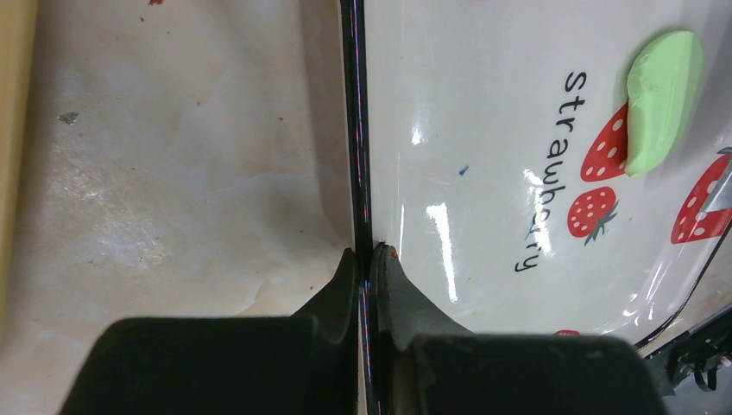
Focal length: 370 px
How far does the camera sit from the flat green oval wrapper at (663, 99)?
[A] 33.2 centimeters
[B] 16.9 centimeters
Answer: B
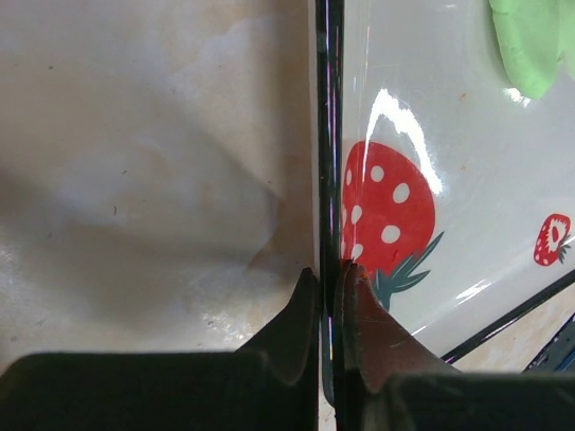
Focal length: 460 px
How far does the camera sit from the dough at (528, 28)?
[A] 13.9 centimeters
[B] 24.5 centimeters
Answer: A
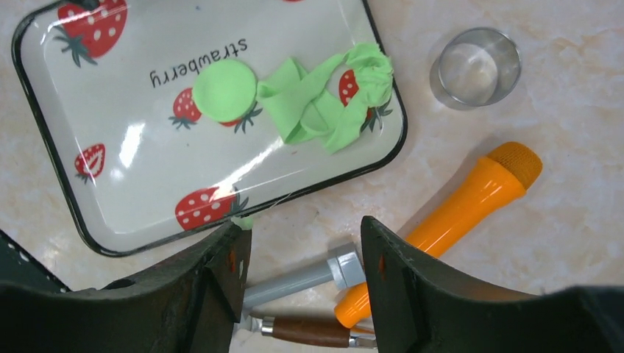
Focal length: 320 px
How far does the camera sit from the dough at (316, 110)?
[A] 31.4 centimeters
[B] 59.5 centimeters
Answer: A
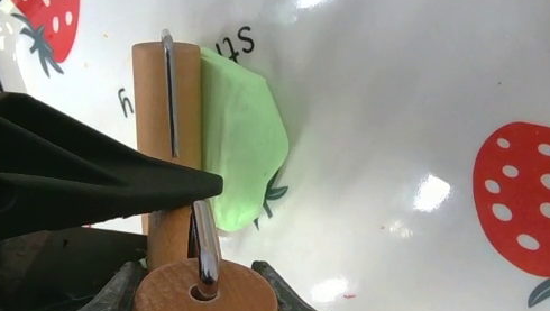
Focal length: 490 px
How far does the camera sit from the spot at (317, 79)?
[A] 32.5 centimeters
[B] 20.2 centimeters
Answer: B
